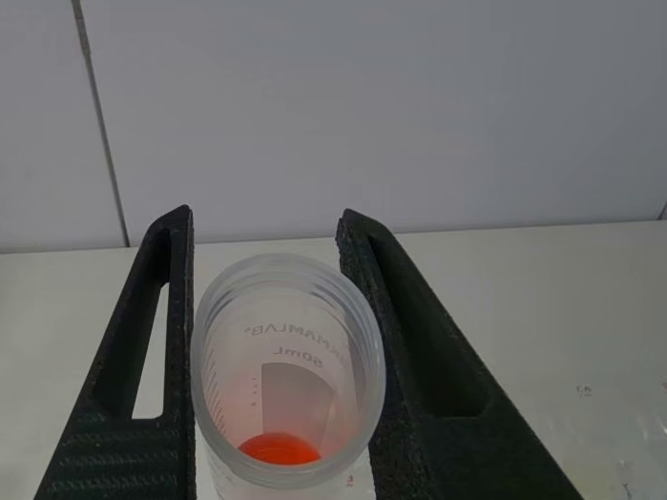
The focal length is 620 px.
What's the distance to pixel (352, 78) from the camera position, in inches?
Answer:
15.5
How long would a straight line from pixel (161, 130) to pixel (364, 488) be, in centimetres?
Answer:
24.8
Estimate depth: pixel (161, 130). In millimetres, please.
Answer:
393
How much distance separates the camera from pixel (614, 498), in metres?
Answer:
0.335
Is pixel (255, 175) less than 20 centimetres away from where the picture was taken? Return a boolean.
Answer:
False
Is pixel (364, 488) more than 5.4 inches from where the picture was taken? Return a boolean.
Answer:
True
